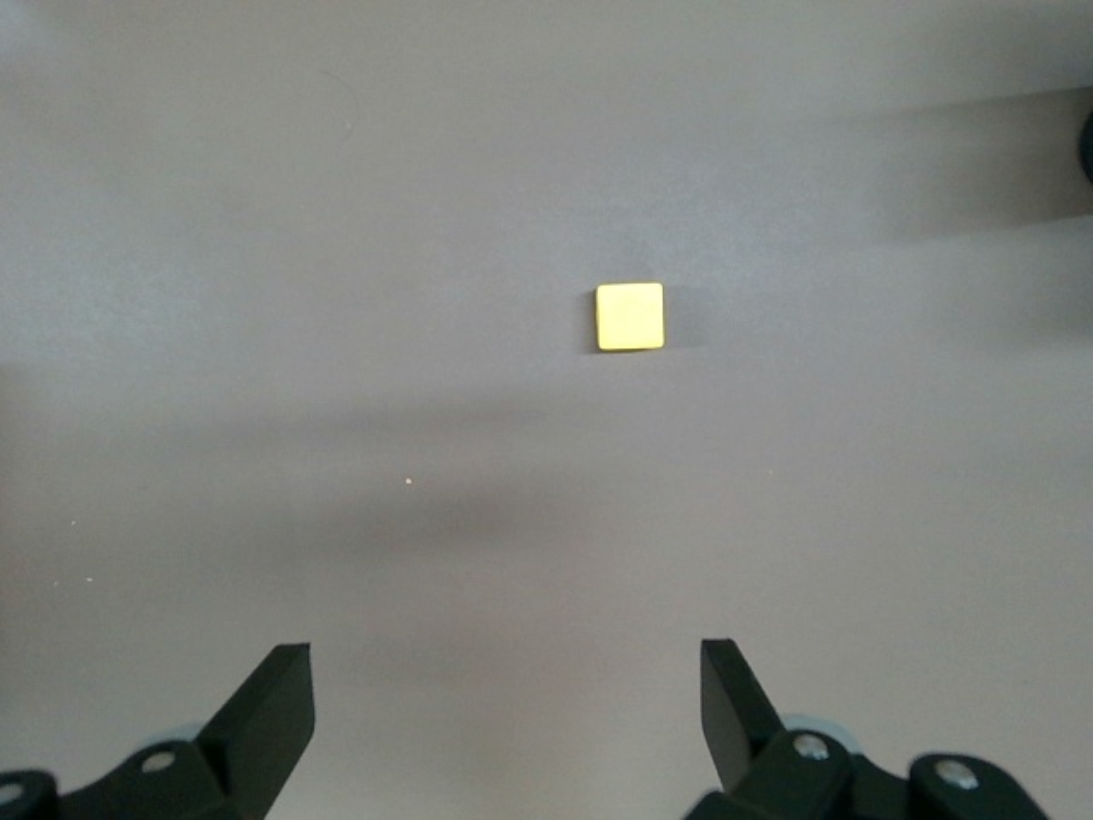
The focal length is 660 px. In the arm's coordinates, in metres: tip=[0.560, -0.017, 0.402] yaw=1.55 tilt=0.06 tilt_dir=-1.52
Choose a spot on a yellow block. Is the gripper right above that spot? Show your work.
Yellow block: pixel (632, 306)
Going straight down, the gripper lands at: (563, 425)
Offset right in the image ≈ 0.055 m
Offset up in the image ≈ 0.098 m
Image right, in the arm's axes = (cos(yaw), sin(yaw)) = (cos(1.55), sin(1.55)) = (0.021, 1.000)
Image up, in the arm's axes = (-sin(yaw), cos(yaw)) = (-1.000, 0.021)
Move = offset right * image right + offset up * image up = 0.055 * (0.021, 1.000) + 0.098 * (-1.000, 0.021) = (-0.097, 0.057) m
Goal = tip + move = (0.560, -0.017) + (-0.097, 0.057) = (0.463, 0.040) m
Length of the move = sqrt((-0.097)^2 + 0.057^2) = 0.113 m
Lined up (within 0.02 m)? 0.113 >= 0.02, so no
